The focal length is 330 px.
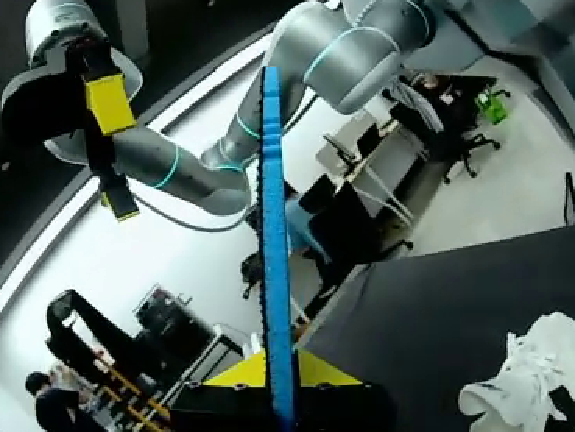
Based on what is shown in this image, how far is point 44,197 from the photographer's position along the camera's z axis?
251.4 centimetres

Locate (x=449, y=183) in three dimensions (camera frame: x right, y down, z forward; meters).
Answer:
(1.594, -0.329, 2.957)

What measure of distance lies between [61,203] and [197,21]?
2468mm

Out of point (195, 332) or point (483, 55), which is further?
point (195, 332)

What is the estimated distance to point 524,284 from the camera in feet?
1.37

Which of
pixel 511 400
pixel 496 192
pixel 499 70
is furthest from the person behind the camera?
pixel 496 192

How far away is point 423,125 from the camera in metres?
2.65

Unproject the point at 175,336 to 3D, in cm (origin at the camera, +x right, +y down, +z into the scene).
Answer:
(-94.5, 100.6, 253.0)

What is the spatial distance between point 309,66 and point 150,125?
288.5 centimetres

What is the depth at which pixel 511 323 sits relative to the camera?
0.39m

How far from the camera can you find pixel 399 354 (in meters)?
0.57

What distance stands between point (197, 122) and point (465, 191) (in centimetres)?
278.9

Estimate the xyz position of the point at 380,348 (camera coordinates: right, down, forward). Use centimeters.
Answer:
(20.0, 28.1, 64.2)

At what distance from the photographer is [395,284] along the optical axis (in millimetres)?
811

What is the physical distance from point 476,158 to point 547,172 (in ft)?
4.00

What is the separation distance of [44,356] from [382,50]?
148.44 inches

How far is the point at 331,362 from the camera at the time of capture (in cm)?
75.9

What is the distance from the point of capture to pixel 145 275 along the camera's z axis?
2963mm

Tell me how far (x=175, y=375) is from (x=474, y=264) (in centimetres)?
262.4

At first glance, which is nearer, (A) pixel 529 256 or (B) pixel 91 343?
(A) pixel 529 256

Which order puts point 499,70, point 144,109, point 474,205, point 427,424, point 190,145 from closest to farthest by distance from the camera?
point 427,424, point 499,70, point 474,205, point 144,109, point 190,145

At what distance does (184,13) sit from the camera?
3.01m

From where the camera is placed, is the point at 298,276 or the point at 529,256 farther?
the point at 298,276
